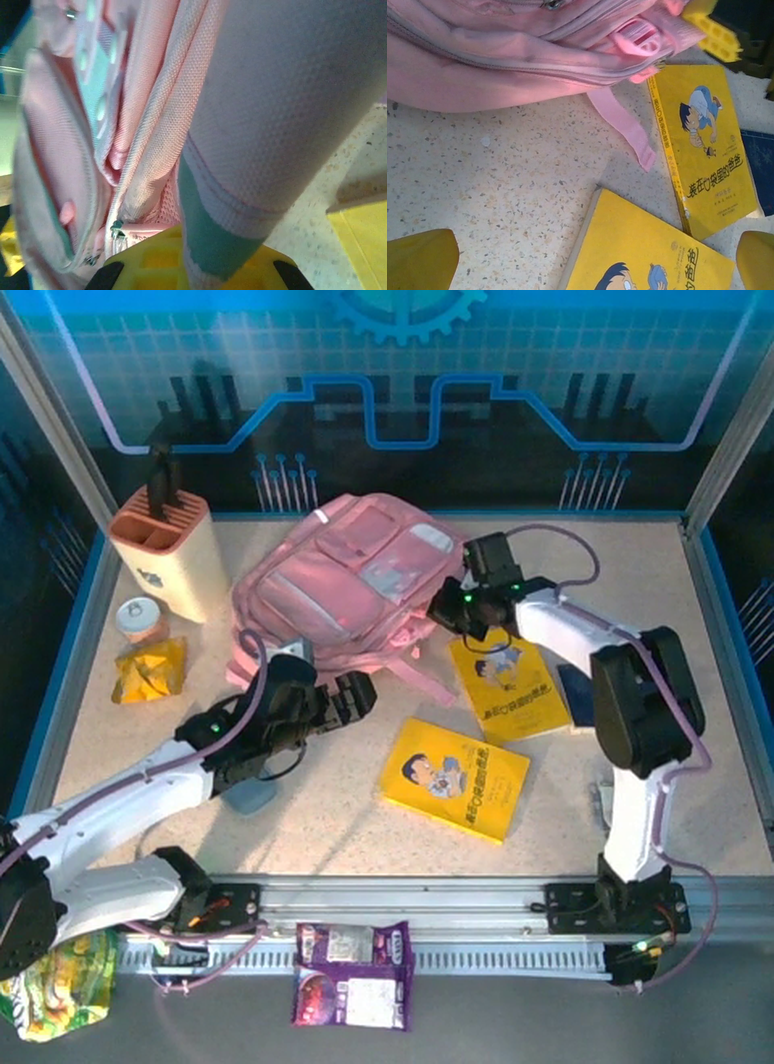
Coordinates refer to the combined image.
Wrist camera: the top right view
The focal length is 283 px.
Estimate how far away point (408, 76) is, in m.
0.176
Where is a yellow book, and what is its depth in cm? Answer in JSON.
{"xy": [649, 272], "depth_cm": 26.9}
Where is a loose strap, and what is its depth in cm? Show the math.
Pixel: (625, 125)
Edges: (617, 131), (635, 117)
Size in the image = √((635 − 617)² + (131 − 117)²) = 23 px
Real size ≈ 2.5 cm
Distance = focal length × real size / size in the image = 283 × 2.5 / 23 = 30.8 cm
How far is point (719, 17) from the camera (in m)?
0.215
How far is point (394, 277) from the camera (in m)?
0.067
